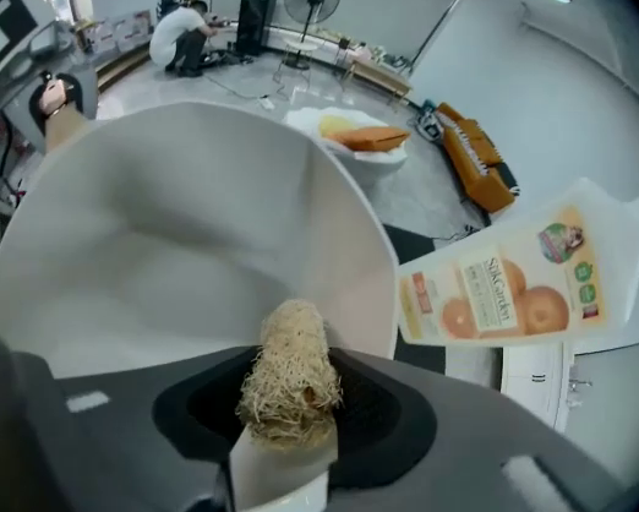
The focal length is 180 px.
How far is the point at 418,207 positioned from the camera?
1.573 metres

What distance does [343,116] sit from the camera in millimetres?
1268

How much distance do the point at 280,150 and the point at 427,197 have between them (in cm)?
197.6

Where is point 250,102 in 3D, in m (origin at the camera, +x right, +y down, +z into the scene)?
(-0.600, -1.429, 1.335)

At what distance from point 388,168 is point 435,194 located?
1142 mm

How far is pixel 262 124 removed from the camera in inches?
5.40

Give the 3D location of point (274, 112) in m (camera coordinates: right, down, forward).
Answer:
(-0.370, -1.296, 1.375)

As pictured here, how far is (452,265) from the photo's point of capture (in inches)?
6.62

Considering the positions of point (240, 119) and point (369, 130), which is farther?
point (369, 130)

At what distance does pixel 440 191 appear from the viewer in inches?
73.06

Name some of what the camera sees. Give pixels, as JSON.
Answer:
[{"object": "scrub brush", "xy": [291, 371]}]

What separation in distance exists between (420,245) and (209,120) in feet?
1.038

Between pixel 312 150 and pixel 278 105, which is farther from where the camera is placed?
pixel 278 105

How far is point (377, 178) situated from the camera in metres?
1.083

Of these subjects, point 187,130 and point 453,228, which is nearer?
point 187,130

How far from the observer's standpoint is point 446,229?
1641 millimetres

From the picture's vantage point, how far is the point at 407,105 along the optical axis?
2.650 meters

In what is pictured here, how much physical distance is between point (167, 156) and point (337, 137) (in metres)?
1.051
